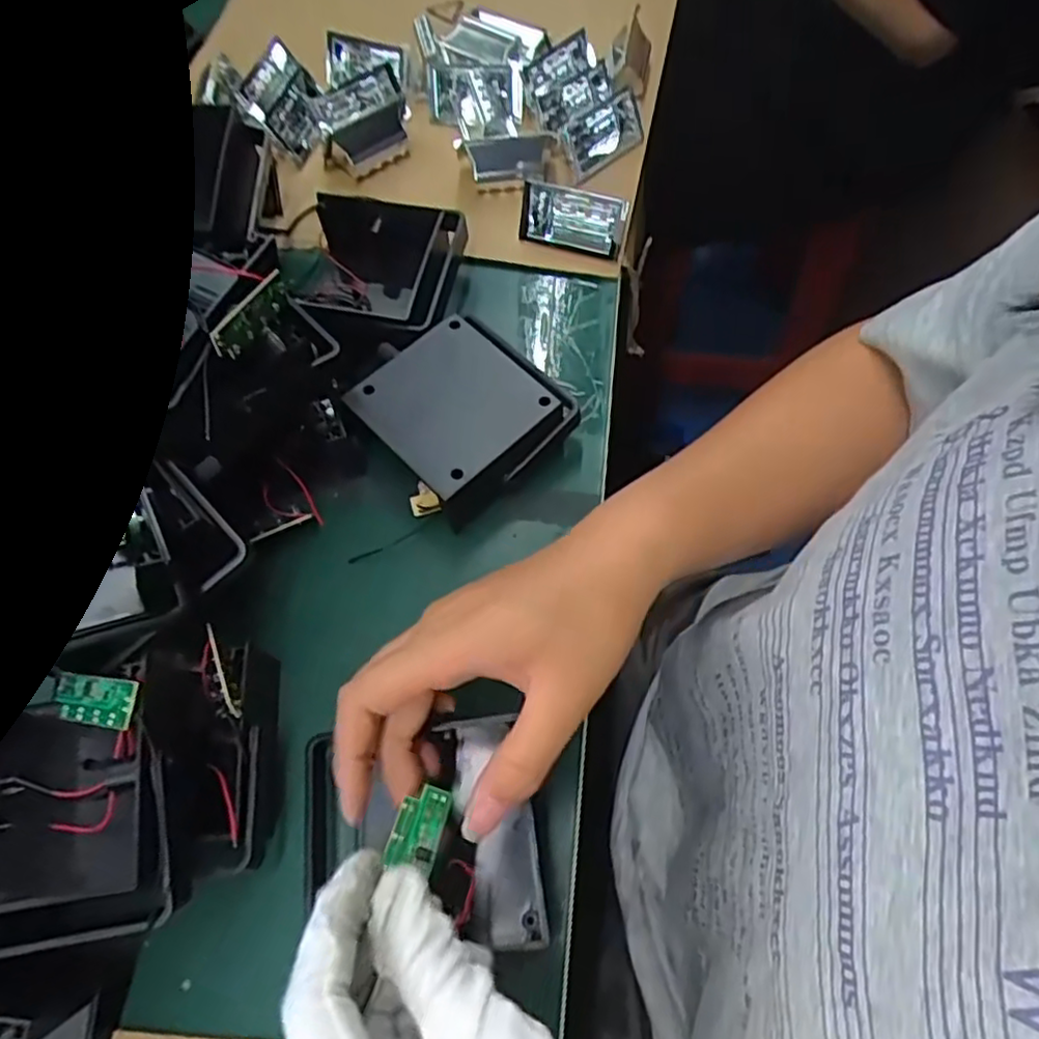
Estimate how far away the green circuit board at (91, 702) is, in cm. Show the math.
Edge pixels: (53, 691), (136, 706)
True size ≈ 3.2 cm
Size in pixels = √((136 - 53)² + (706 - 691)²) = 84 px
Focal length ≈ 700 px
Distance = focal length × true size / size in pixels = 700 × 3.2 / 84 = 26.7 cm
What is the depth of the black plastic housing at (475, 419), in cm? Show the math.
Edge pixels: (408, 345), (522, 471)
True size ≈ 9.1 cm
Size in pixels = √((522 - 408)² + (471 - 345)²) = 170 px
Distance = focal length × true size / size in pixels = 700 × 9.1 / 170 = 37.5 cm
